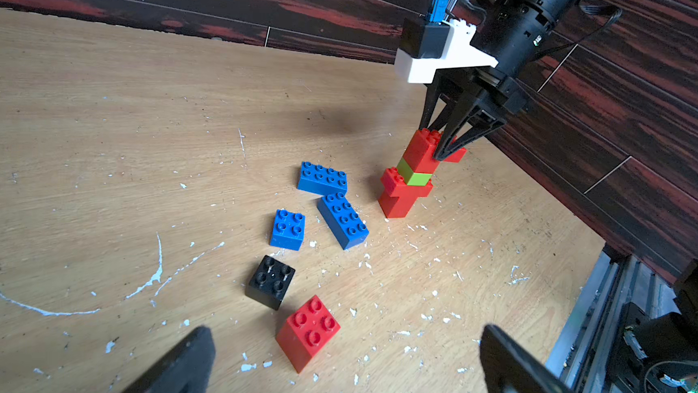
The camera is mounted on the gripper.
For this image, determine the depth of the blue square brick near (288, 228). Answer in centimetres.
It's roughly 28.0 cm from the lens.
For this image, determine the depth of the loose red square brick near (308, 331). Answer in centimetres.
It's roughly 20.5 cm from the lens.
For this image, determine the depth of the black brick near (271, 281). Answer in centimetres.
It's roughly 23.8 cm from the lens.
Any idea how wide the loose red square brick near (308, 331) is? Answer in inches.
1.3 in wide.
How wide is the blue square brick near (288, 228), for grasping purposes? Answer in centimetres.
Close to 3.2 cm.
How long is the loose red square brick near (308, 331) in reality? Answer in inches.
Best guess, 1.8 in.
